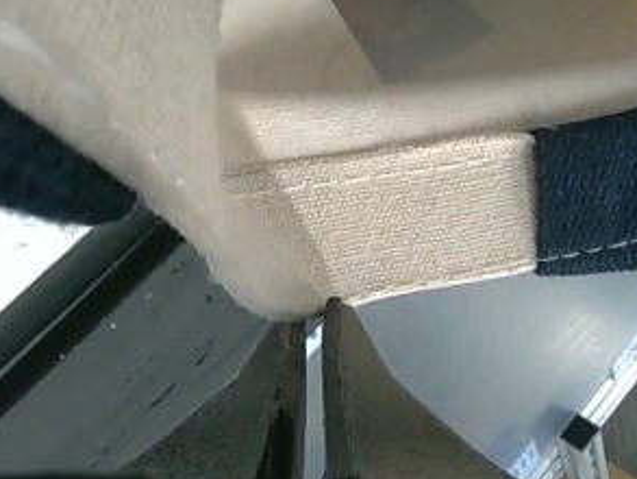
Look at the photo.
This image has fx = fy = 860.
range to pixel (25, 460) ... 37.0 cm.
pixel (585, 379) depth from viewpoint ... 78.2 cm.
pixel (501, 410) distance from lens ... 68.6 cm.
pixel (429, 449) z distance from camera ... 8.3 cm.
